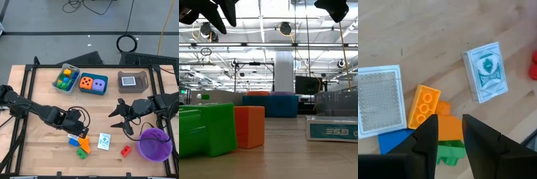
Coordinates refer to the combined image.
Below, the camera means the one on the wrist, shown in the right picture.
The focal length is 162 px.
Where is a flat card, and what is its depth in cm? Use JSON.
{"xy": [377, 100], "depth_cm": 21.1}
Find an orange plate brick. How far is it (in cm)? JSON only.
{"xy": [423, 105], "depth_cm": 23.5}
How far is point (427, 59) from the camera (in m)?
0.250
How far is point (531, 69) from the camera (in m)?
0.327
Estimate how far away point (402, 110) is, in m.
0.225
